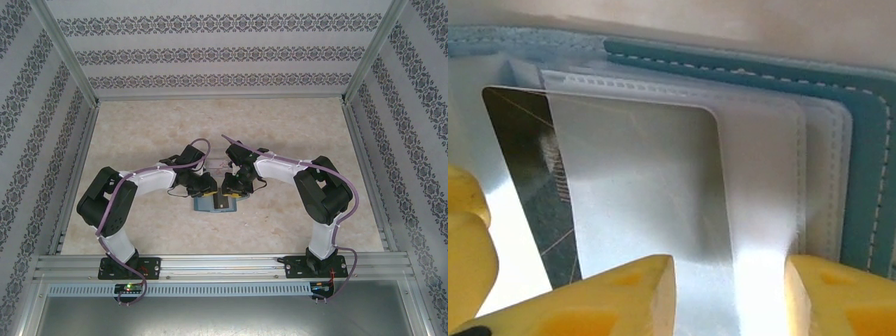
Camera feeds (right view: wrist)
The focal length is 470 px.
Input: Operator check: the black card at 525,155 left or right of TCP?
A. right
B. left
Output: B
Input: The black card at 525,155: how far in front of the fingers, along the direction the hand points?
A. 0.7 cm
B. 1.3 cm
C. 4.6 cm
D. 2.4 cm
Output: D
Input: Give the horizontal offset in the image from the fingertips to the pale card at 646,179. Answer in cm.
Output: 1.8 cm left
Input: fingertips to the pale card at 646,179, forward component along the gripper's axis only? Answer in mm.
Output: 12 mm
